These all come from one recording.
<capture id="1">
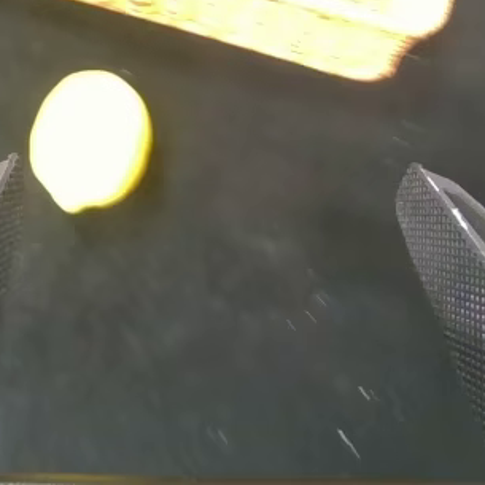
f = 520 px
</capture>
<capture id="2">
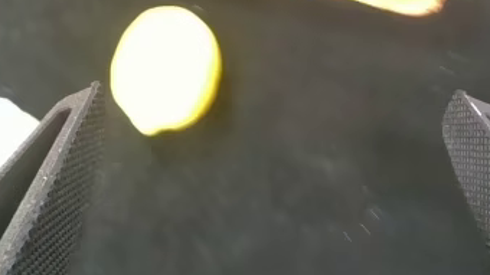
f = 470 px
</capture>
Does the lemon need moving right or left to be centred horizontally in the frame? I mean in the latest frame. right
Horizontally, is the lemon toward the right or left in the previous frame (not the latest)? left
